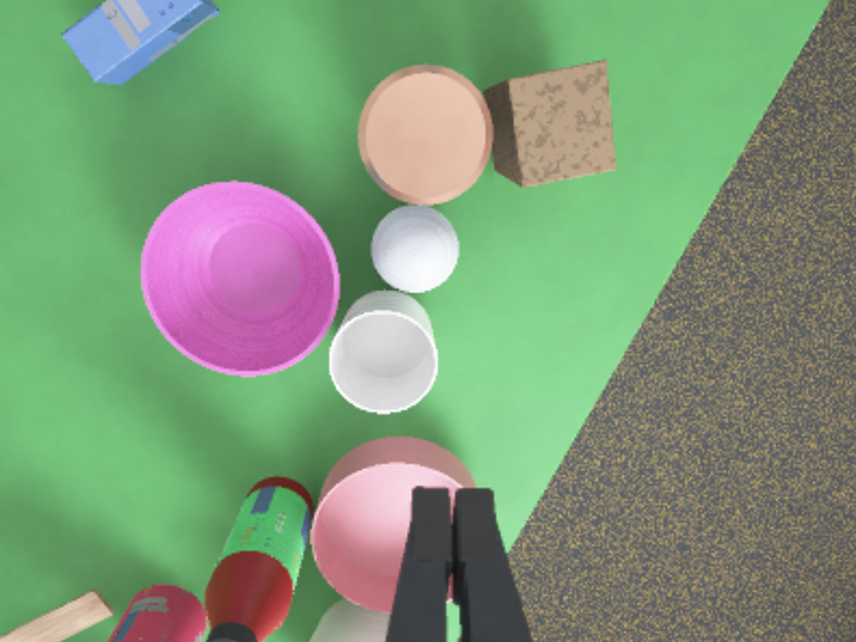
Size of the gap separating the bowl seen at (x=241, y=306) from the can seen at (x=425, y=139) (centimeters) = 5.0 centimeters
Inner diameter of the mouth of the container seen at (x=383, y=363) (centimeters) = 6.7 centimeters
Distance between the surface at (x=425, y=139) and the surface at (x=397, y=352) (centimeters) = 19.0 centimeters
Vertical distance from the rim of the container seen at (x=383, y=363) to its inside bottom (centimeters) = 5.5 centimeters
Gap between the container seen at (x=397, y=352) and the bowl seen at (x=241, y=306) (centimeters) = 0.6 centimeters
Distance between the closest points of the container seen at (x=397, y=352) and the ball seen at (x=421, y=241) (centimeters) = 0.8 centimeters
